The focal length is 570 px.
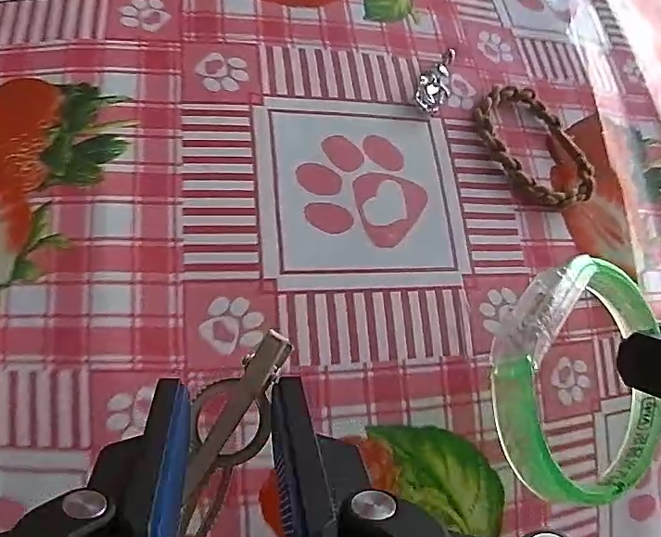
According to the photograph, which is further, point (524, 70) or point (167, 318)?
point (524, 70)

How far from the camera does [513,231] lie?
21.9 cm

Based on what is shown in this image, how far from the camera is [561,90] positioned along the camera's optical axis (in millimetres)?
252

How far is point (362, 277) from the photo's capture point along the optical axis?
7.64 inches

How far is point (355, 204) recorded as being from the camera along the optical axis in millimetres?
201

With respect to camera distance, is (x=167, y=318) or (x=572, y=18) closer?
(x=167, y=318)

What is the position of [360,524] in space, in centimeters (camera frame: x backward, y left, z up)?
(-7.3, -0.5, -3.5)

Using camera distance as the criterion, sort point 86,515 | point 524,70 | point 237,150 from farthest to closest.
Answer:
1. point 524,70
2. point 237,150
3. point 86,515

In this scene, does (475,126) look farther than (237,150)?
Yes

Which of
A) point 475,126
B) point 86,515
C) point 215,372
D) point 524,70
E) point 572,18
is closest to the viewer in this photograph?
point 86,515

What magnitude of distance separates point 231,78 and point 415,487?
159 mm

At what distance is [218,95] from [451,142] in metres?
0.093

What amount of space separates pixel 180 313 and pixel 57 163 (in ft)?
0.218

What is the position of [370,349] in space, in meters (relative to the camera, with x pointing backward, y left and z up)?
(-0.188, -0.013, -0.026)

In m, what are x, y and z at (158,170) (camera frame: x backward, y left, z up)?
(-0.184, 0.057, 0.033)

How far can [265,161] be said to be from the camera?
196 mm

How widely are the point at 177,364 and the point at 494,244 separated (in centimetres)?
12.5

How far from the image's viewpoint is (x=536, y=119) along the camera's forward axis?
24.1 centimetres

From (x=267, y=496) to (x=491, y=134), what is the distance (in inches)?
6.27

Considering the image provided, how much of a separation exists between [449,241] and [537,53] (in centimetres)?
12.1

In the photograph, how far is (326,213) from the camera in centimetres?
19.7

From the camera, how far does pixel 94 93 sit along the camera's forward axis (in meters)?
0.184

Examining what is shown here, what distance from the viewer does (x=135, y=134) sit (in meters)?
0.185
